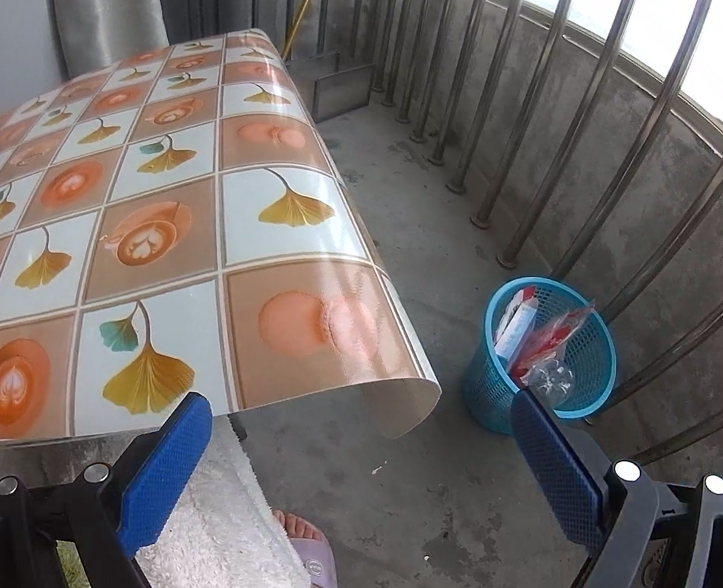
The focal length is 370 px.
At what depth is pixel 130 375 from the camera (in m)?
0.160

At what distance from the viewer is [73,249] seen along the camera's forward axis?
0.206 m

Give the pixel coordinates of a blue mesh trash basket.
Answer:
(590, 377)

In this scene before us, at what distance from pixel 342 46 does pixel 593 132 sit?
4.219 ft

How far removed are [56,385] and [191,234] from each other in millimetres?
126

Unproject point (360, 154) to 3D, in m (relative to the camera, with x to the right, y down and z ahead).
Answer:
(-0.003, -0.447, 1.137)

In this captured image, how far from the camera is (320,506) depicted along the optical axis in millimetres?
536

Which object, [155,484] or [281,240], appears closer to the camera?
[155,484]

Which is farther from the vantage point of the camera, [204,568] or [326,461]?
[326,461]

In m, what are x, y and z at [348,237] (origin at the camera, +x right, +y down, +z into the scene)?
(-0.008, -0.036, 0.235)

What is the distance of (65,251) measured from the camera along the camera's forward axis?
0.204 meters

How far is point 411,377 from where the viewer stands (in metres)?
0.182

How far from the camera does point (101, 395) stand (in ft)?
0.496

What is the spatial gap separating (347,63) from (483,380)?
1.449 m

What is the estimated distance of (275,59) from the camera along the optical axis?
0.487m

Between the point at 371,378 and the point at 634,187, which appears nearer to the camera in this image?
the point at 371,378

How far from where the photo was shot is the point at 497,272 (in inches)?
35.24

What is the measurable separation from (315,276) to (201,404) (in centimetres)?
11.1
